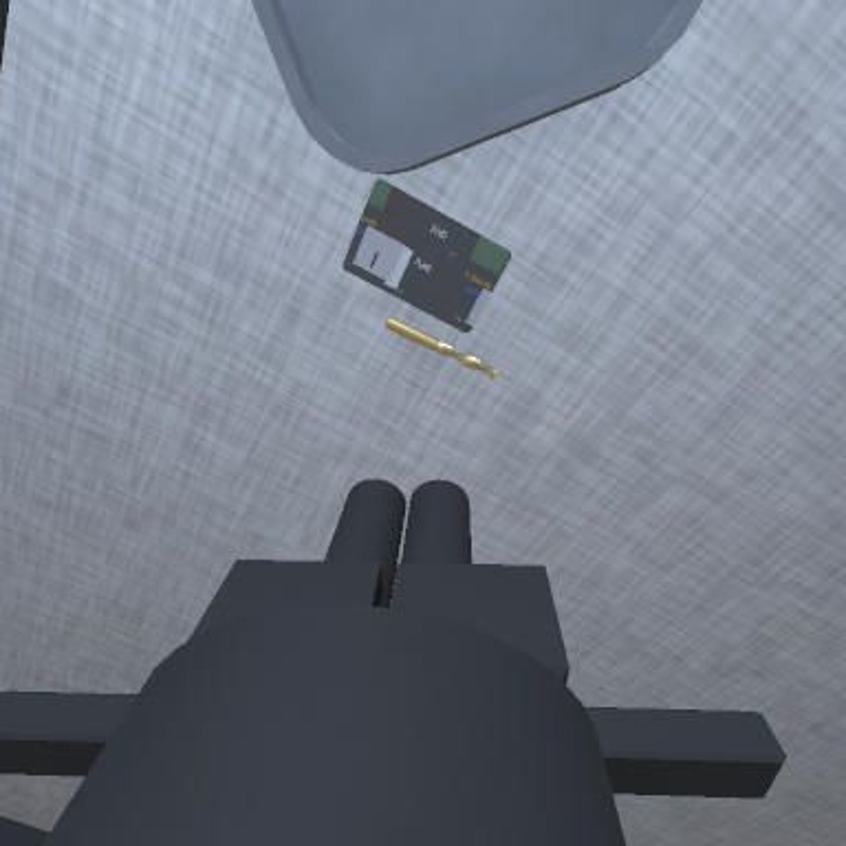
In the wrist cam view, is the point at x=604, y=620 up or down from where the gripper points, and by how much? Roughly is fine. It's 25 centimetres down.
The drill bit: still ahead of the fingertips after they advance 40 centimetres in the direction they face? No
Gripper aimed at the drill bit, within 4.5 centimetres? Yes
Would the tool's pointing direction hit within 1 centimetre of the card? No
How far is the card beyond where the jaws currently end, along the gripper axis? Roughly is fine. 20 centimetres more.
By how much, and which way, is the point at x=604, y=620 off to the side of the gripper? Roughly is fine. Looks like 14 centimetres right.
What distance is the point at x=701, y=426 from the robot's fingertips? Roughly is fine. approx 27 centimetres
